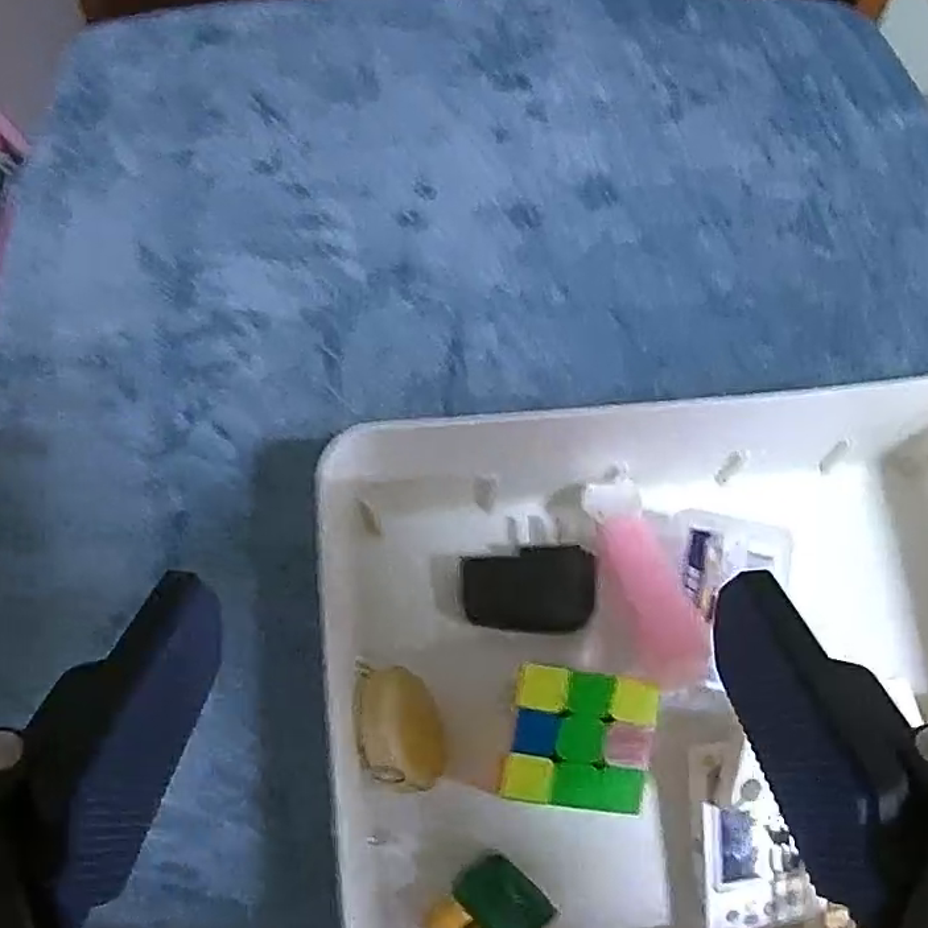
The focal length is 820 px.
Compared with the black charger at column 523, row 588, does the colour cube at column 578, row 737 have more room between it and the photo's bottom edge?
No.

Which way should a virtual pan shift the view, right or left, so that the pink bottle at column 642, row 592 drifts toward the centre?
Right.

If this image were a map with north pointing down, which of the colour cube at column 578, row 737 or the black charger at column 523, row 588 would lie further north?
The colour cube.

